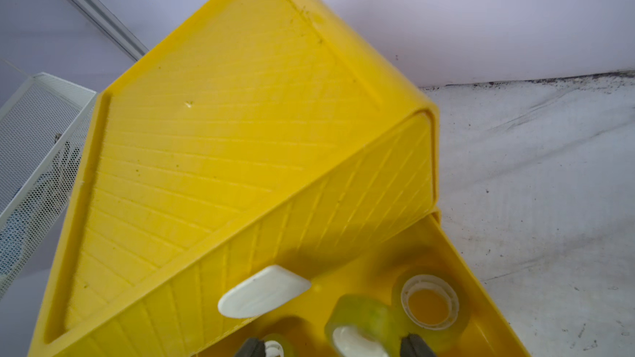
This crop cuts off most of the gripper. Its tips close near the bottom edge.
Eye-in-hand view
Prompt: From the tips of the fingers, how far is it to the yellow-green tape roll located at (362, 328)?
a: 4.4 cm
b: 8.8 cm
Response: a: 4.4 cm

